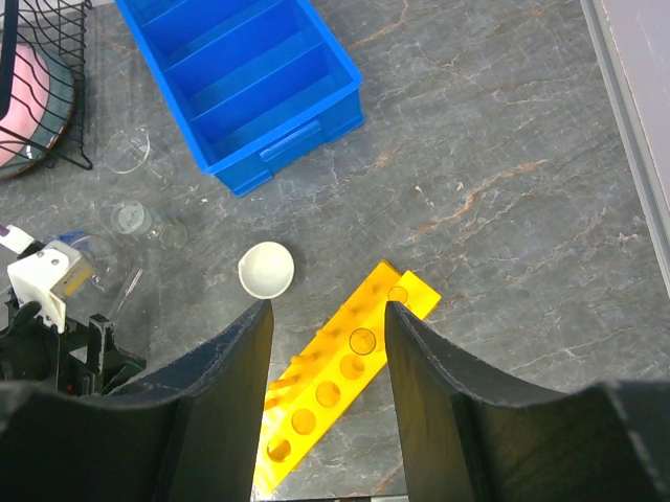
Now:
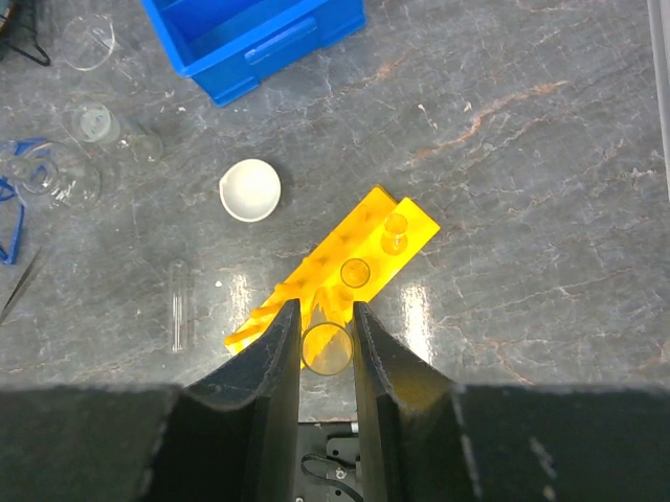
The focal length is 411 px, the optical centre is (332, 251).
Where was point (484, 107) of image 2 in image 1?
[474, 185]
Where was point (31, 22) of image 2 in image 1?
[80, 136]
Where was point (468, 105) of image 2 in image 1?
[460, 184]
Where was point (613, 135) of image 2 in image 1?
[596, 204]
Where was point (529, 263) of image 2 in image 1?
[532, 326]
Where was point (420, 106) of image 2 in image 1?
[417, 187]
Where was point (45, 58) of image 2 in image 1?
[89, 163]
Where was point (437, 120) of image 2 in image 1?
[433, 199]
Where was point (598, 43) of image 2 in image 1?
[570, 126]
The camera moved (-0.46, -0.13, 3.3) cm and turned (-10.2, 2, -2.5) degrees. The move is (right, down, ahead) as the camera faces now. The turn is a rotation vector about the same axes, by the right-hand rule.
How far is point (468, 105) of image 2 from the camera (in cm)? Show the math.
In image 1: (460, 184)
Lens distortion: small
With the camera's turn undone = (460, 184) rotated by (10.2, -2, 2.5) degrees = (454, 113)
Parallax in x = 454 - 468 = -14 px
Pixels from centre = 454 - 332 = 122 px
Depth = (focal length · move right - pixels from centre · move ahead) / parallax = (411 · (-0.46) - 122 · 3.3) / (-14) = (-189.06 - 402.6) / (-14) = -591.66 / (-14) = 42.3 cm
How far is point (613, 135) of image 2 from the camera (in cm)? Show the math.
In image 1: (596, 204)
Lens distortion: small
With the camera's turn undone = (596, 204) rotated by (10.2, -2, 2.5) degrees = (588, 141)
Parallax in x = 588 - 613 = -25 px
Pixels from centre = 588 - 332 = 256 px
Depth = (focal length · move right - pixels from centre · move ahead) / parallax = (411 · (-0.46) - 256 · 3.3) / (-25) = (-189.06 - 844.8) / (-25) = -1033.86 / (-25) = 41.4 cm
